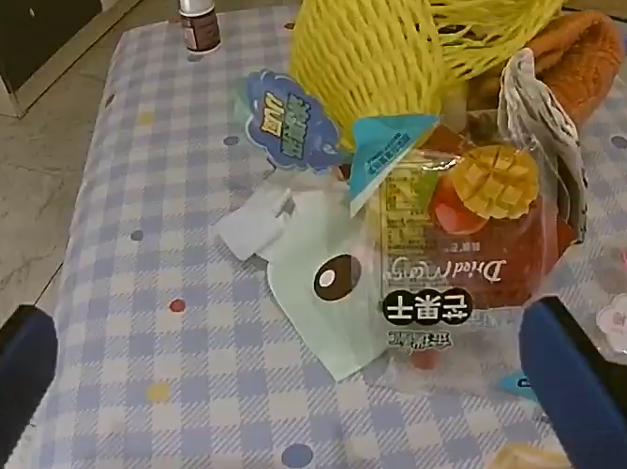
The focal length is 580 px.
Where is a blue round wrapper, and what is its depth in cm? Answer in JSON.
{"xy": [289, 121], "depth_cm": 29.6}
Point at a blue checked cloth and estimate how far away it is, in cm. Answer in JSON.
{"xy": [185, 364], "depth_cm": 29.3}
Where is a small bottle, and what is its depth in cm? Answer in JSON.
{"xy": [195, 10], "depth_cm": 50.2}
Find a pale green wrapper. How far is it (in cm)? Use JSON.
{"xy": [335, 278], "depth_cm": 30.8}
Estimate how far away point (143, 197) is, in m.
0.393
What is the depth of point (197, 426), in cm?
26.4
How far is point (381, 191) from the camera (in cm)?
27.1
